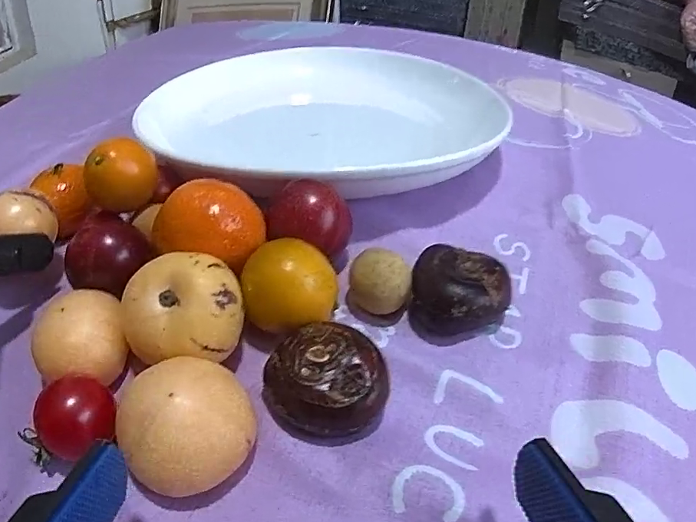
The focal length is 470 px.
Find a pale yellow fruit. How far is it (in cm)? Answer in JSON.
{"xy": [186, 426], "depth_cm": 13.1}
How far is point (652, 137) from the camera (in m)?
0.37
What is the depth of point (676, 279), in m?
0.22
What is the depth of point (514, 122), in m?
0.36
